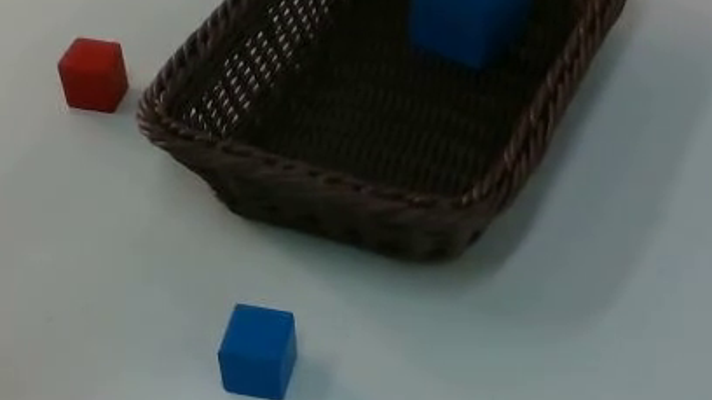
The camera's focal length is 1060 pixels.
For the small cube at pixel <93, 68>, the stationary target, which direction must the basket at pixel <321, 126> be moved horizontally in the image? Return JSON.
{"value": "left"}
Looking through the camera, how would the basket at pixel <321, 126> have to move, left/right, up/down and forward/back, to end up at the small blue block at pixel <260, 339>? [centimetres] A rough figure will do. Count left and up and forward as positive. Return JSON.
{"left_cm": 3, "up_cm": -11, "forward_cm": -12}
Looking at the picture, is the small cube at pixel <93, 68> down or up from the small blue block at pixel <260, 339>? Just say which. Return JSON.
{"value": "up"}
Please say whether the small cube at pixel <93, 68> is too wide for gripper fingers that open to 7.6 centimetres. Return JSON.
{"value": false}
